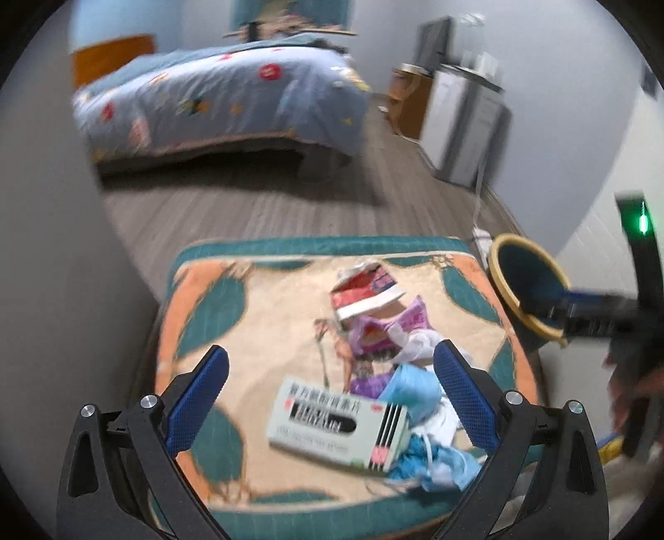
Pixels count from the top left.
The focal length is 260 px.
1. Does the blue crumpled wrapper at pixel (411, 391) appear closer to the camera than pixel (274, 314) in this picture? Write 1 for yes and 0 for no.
1
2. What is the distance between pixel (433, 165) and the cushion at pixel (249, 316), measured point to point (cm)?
About 128.0 cm
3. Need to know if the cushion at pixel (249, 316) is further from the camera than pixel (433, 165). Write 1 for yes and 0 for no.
0
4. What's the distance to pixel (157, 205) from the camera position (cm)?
About 81.9 cm
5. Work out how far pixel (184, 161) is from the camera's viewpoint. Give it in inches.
About 41.4 in
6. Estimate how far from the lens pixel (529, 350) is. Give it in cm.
About 37.8 cm
